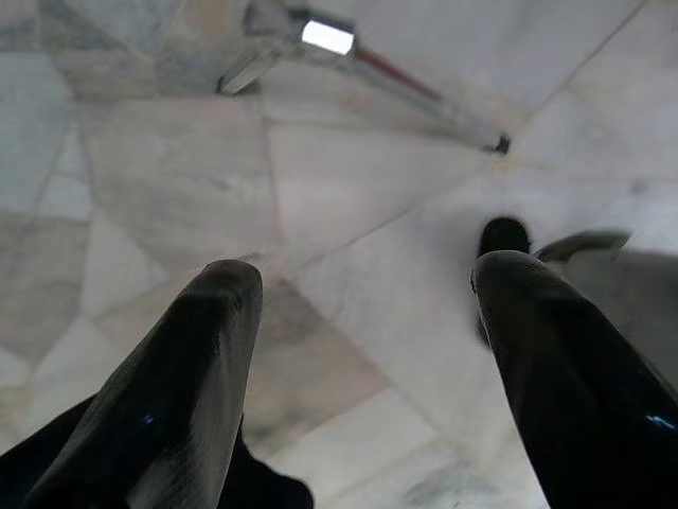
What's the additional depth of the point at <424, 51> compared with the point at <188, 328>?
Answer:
roughly 52.8cm
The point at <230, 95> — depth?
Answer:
roughly 64.7cm
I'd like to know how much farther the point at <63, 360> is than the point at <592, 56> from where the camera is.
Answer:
roughly 24.8cm
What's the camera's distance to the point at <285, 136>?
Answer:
roughly 64.0cm
